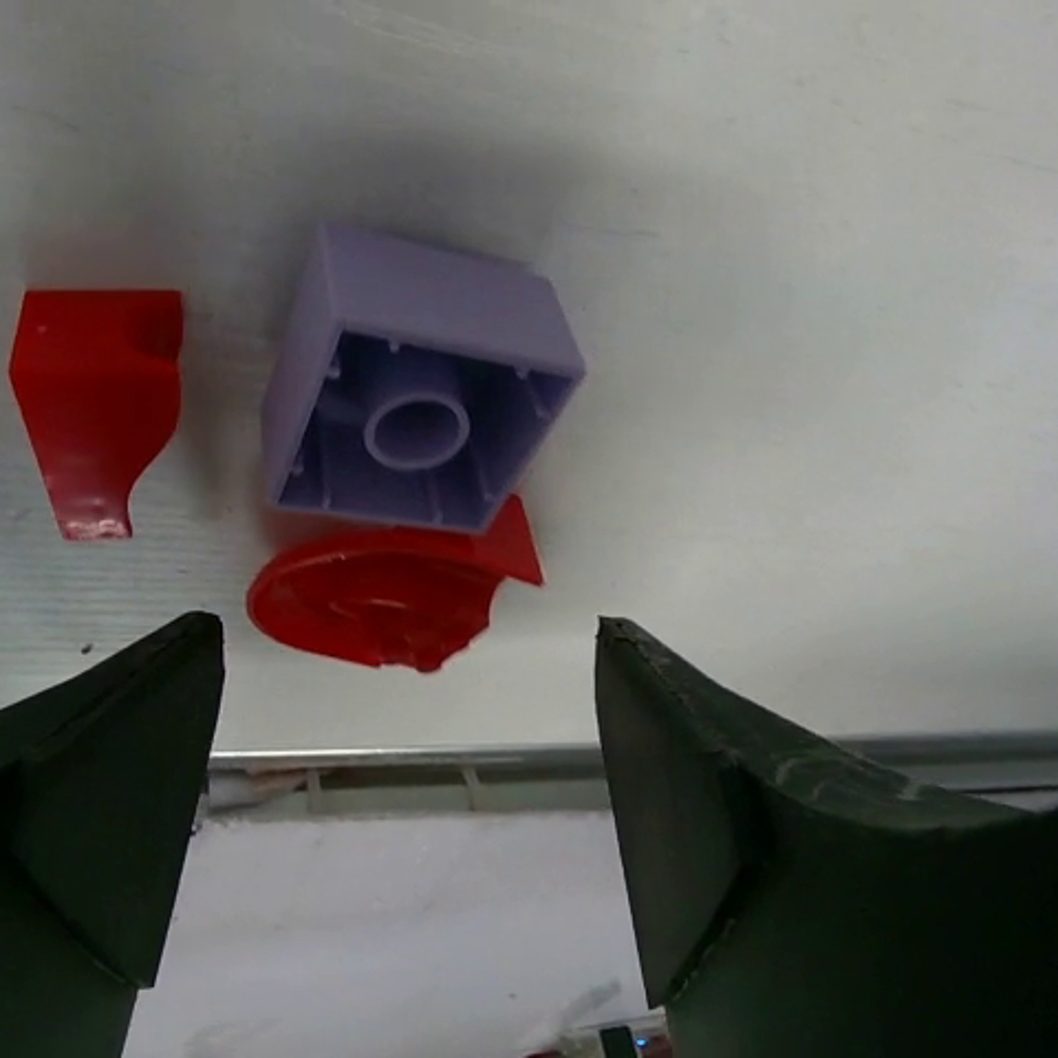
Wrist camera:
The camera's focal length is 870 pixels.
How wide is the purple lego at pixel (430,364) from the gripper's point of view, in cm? 3.4
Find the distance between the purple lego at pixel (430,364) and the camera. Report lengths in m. 0.102
